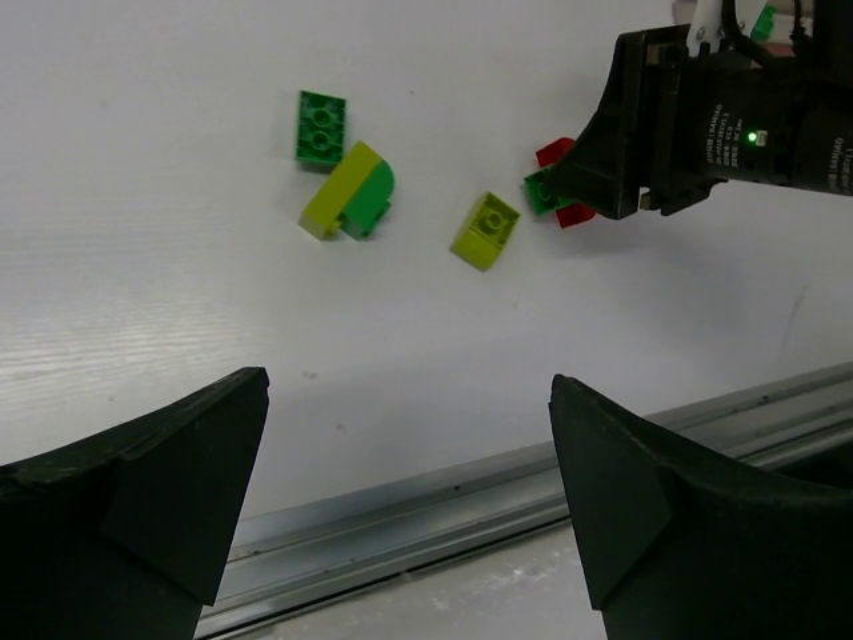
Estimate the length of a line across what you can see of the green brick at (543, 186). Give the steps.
Real size ~ 3.0 cm
Edge pixels: (537, 173), (555, 208)
Size in pixels = sqrt((555 - 537)**2 + (208 - 173)**2) = 39 px
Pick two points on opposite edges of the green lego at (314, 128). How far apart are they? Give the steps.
Real size ~ 3.1 cm
Edge pixels: (297, 128), (343, 130)
Size in pixels = sqrt((343 - 297)**2 + (130 - 128)**2) = 46 px
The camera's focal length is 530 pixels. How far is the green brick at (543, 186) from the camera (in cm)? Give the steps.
Depth = focal length * real size / size in pixels = 530 * 3.0 / 39 = 40.8 cm
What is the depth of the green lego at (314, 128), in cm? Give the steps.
Depth = focal length * real size / size in pixels = 530 * 3.1 / 46 = 35.7 cm
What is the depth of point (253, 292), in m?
0.342
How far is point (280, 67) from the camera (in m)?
0.360
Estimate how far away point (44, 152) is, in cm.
30.8
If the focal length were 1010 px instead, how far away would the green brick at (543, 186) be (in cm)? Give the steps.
Depth = focal length * real size / size in pixels = 1010 * 3.0 / 39 = 77.7 cm
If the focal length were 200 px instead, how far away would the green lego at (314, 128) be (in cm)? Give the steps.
Depth = focal length * real size / size in pixels = 200 * 3.1 / 46 = 13.5 cm
